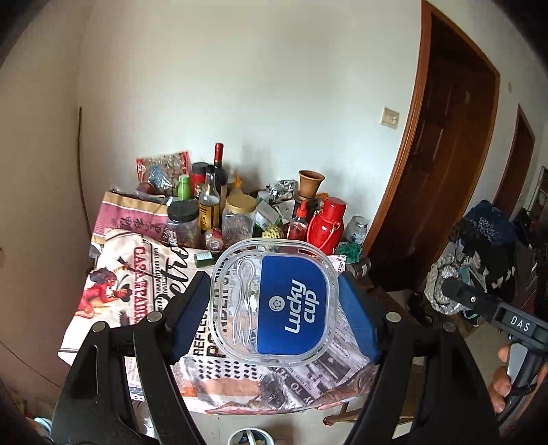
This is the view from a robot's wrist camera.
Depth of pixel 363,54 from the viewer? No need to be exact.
59 cm
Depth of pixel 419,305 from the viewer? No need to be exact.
131 cm
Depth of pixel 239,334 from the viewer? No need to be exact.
9 cm
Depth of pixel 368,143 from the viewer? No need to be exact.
81 cm
